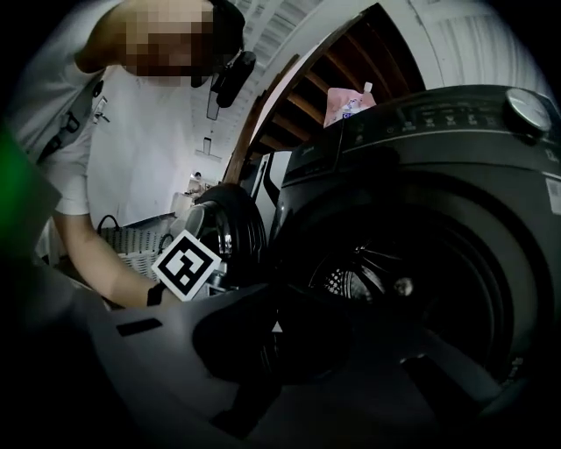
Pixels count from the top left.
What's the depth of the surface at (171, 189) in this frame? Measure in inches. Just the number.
116.5
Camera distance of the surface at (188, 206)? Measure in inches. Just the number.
146.2
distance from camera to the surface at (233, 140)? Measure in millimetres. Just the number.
3456
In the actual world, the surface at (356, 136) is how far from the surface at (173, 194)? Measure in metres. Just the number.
4.469
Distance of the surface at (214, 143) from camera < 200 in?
yes
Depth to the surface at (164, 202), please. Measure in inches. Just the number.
103.7
